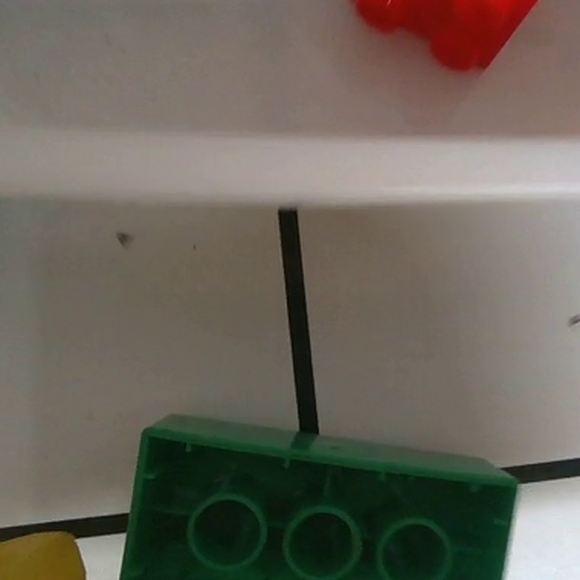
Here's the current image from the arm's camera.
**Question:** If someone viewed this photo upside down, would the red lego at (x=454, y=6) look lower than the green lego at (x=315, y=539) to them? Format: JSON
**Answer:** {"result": "yes"}

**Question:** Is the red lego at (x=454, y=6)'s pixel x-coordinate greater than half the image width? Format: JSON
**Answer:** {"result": "yes"}

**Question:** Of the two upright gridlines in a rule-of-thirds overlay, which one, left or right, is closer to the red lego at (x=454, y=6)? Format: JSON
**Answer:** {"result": "right"}

